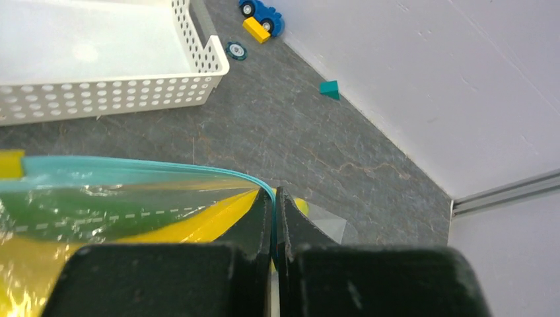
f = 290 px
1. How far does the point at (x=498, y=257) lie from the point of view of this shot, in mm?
Around 506 mm.
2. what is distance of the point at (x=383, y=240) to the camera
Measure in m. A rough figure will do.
0.48 m from the camera.
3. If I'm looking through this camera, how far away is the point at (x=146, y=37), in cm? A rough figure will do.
Looks like 42 cm.
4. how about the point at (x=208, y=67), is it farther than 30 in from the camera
no
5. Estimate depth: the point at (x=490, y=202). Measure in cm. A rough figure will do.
I'd estimate 59 cm.
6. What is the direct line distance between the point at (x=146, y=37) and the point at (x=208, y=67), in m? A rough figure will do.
Best guess: 0.12 m.
